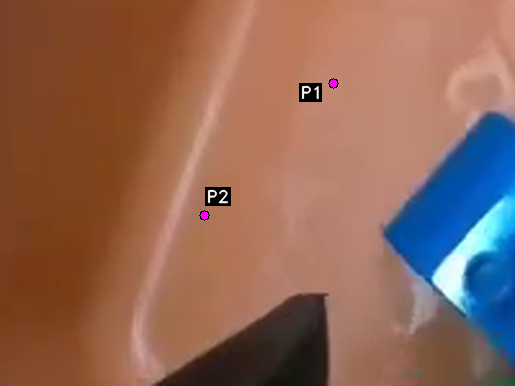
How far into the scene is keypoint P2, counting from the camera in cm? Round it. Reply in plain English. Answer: Somewhere near 18 cm.
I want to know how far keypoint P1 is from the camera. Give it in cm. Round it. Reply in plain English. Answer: 17 cm or so.
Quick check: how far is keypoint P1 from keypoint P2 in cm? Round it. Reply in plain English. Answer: It comes to 4 cm.
